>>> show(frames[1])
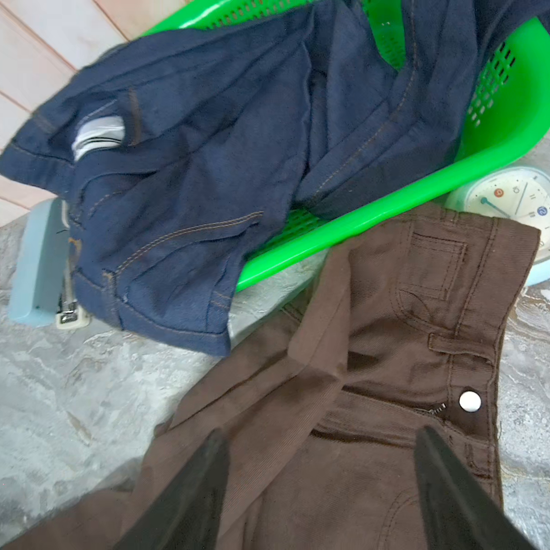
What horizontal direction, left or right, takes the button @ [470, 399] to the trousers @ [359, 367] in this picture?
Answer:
left
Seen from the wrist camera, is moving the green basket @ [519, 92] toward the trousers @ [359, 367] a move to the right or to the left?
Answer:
left
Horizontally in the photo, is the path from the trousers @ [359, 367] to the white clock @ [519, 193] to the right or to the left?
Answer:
right
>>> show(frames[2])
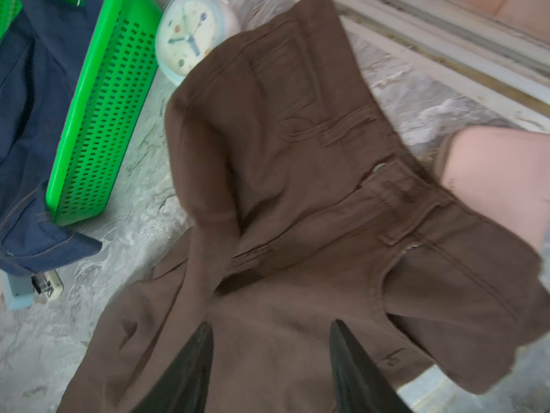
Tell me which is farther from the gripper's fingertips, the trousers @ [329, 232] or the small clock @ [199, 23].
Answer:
small clock
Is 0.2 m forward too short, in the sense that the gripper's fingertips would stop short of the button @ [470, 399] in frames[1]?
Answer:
no
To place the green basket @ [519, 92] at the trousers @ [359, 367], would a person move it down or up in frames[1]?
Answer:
down
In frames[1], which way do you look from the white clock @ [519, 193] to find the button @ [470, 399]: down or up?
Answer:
down
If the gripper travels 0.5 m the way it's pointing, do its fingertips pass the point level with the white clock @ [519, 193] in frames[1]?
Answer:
yes
